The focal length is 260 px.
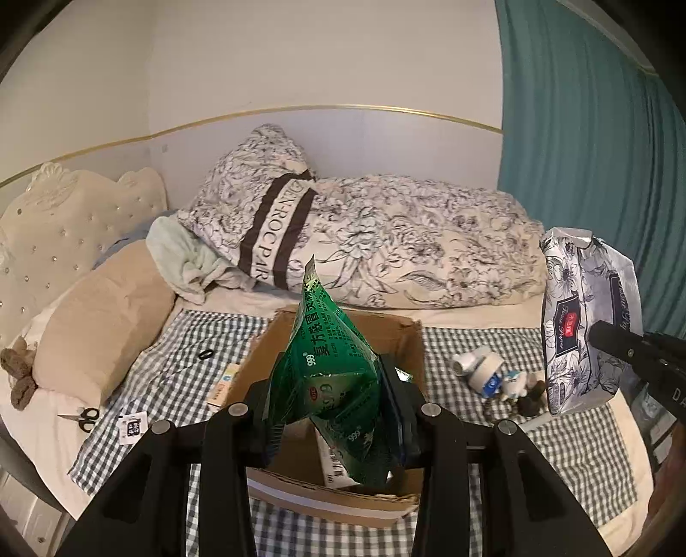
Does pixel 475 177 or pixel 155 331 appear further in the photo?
pixel 475 177

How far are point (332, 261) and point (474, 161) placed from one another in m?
1.03

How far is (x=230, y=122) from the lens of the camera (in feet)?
3.70

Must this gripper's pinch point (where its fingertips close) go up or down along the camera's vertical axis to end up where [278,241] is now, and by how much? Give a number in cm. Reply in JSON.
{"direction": "up", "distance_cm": 16.1}

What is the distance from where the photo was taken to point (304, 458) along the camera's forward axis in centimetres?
33.0

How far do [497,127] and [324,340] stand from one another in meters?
1.47

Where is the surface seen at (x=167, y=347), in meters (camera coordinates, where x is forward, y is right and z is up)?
(0.522, -0.384, -0.125)

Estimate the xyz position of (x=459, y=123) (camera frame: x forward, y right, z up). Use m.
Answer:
(0.981, 0.620, 0.834)

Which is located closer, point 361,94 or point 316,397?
point 316,397

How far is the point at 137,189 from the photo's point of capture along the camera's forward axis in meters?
1.12

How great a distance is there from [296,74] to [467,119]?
2.866 ft

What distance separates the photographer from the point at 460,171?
1.11m

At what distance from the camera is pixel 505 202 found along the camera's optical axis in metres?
0.80

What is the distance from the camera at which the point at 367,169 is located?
118.9cm

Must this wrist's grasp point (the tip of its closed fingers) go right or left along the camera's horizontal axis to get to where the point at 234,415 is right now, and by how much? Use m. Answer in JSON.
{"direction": "left", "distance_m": 0.029}

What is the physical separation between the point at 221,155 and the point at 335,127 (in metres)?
0.65

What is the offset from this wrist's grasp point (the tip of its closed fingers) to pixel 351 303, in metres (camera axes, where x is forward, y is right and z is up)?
(0.515, 0.048, 0.013)

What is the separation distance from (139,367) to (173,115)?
151.7cm

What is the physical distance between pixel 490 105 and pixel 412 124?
45.0 cm

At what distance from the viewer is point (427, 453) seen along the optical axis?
0.206 feet

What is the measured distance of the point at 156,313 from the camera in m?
0.56

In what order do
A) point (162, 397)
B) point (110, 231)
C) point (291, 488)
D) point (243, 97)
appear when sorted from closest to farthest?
point (291, 488) < point (162, 397) < point (110, 231) < point (243, 97)

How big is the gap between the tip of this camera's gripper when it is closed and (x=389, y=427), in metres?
0.05

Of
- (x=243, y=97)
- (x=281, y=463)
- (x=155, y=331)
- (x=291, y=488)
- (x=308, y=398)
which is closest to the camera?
(x=308, y=398)

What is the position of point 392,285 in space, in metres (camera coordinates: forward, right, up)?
(0.623, 0.145, 0.021)

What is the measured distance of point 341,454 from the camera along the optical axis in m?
0.10
